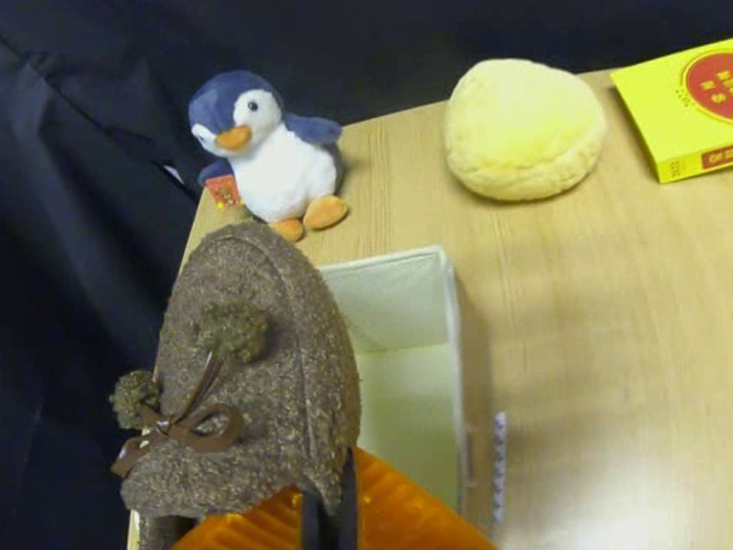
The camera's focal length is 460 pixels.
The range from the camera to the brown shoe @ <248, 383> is 13 cm.
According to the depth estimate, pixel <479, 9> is 50 cm from the camera.
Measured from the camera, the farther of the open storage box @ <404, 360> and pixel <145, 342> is pixel <145, 342>.
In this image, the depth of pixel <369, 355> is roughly 42 cm.
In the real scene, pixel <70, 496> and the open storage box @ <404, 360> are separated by 72 cm, point to point.
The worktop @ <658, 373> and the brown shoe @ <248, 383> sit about 34 cm from each other.
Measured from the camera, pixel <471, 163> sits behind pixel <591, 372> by 7 cm.
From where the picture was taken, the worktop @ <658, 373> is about 33 cm away.
